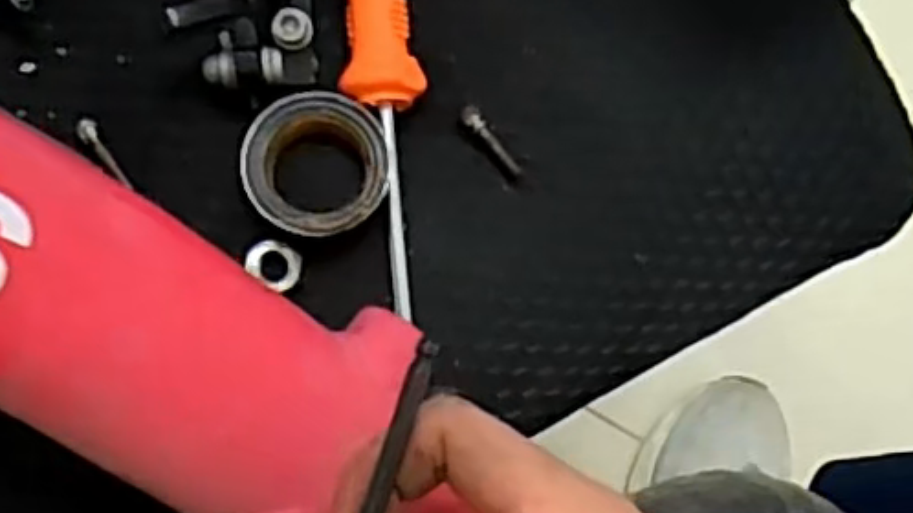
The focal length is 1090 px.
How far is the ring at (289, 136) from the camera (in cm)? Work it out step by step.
Opposite edges: (316, 89), (316, 240)
True size ≈ 4.5 cm
Size in the image = 240 - 89 = 151 px
Depth = focal length · true size / size in the image = 1090 · 4.5 / 151 = 32.5 cm
